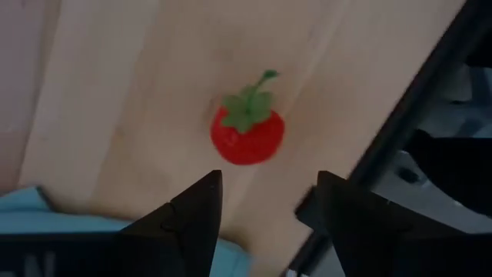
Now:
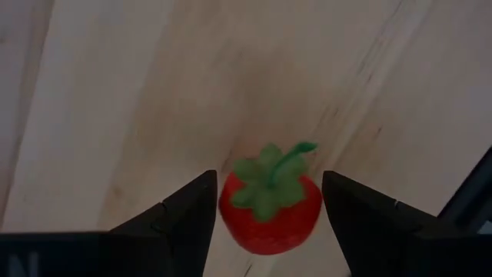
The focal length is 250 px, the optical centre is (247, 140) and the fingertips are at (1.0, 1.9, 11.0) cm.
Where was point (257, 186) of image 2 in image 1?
[238, 112]
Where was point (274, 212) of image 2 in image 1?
[250, 127]
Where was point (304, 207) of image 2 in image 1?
[271, 126]
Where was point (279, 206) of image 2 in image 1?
[253, 123]
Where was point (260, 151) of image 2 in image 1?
[237, 93]
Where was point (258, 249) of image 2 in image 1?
[237, 159]
